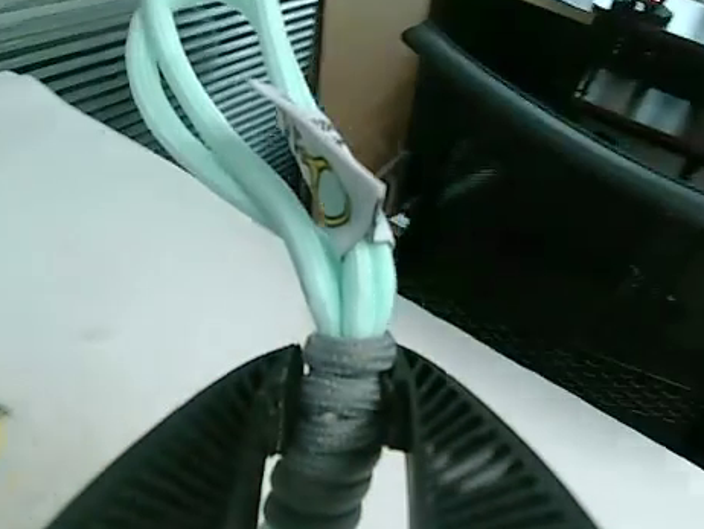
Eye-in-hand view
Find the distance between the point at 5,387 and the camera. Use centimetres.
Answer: The depth is 47.3cm.
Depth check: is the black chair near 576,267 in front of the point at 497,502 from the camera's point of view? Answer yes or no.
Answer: no
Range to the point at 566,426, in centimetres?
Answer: The camera is 54.2cm from the point at 566,426.
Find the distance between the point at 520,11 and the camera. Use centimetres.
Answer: Approximately 140.1cm.
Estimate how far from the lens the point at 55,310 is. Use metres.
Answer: I'd estimate 0.532m.
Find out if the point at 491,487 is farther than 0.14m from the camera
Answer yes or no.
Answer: no
